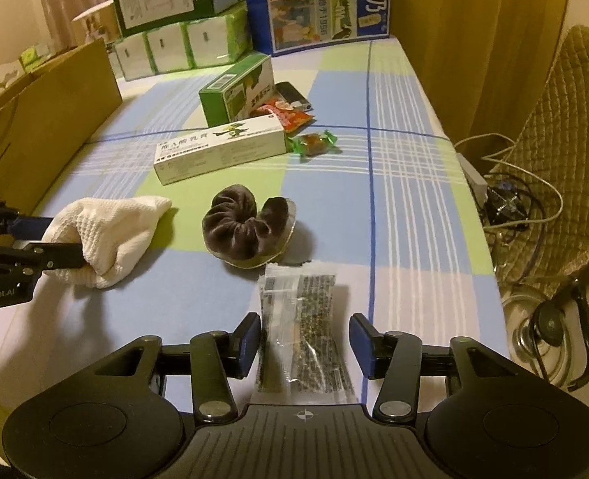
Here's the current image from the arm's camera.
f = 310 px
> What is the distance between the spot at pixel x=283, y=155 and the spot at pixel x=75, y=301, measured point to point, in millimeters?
roughly 229 millimeters
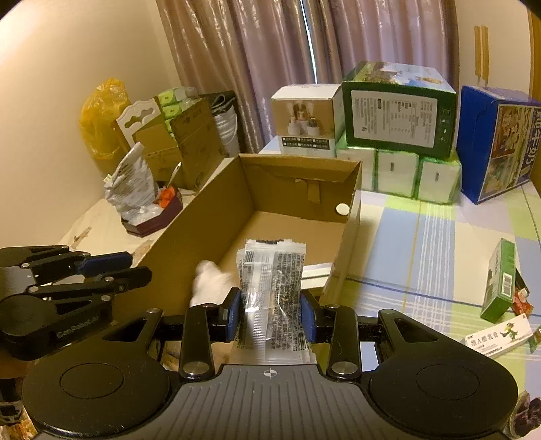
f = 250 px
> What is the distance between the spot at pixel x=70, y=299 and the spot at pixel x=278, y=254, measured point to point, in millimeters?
roughly 135 millimeters
